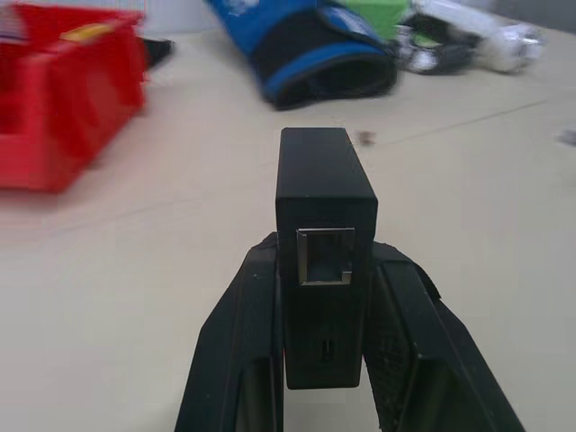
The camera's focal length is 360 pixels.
**I wonder if the surface at [291, 140] is further away from the camera than the surface at [248, 55]. Answer yes or no.**
No

**I'm trying to figure out if the surface at [328, 360] or the surface at [276, 69] is closer to the camera. Which? Reply in plain English.**
The surface at [328, 360] is in front.

**the camera and the surface at [309, 211] more than 10 centimeters apart? Answer yes or no.**
No

**how far away is the surface at [343, 55] from the camera in this shot
Reply in plain English.**
Roughly 32.6 centimeters.

